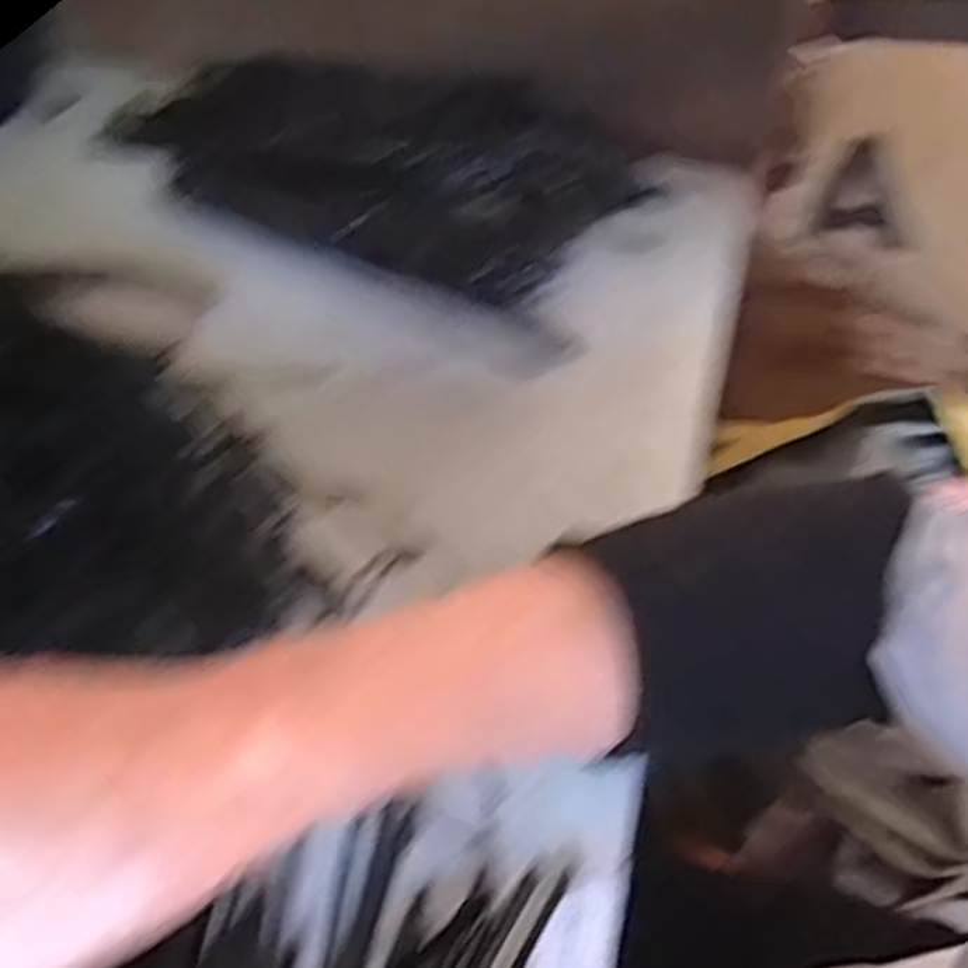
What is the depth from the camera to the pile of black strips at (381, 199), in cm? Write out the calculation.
Edges: (118, 114), (559, 263)
True size across the view ≈ 22.3 cm
Size in the image = √((559 - 118)² + (263 - 114)²) = 465 px
Focal length ≈ 930 px
Depth = focal length × true size / size in the image = 930 × 22.3 / 465 = 44.6 cm
